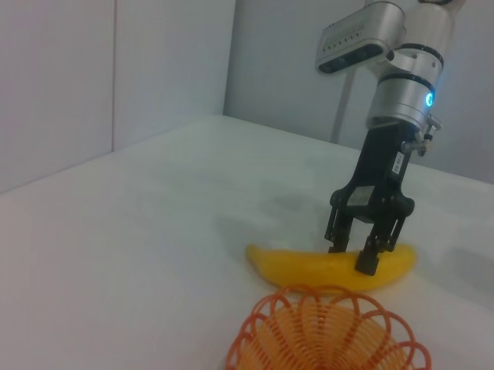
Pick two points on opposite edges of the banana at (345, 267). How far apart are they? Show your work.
Physical size ≈ 16.4 cm
Endpoints: (255, 268), (412, 267)
Apparent size = √((412 - 255)² + (268 - 267)²) = 157 px
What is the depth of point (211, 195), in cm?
61.3
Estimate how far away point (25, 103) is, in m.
0.517
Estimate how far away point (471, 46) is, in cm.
78.8
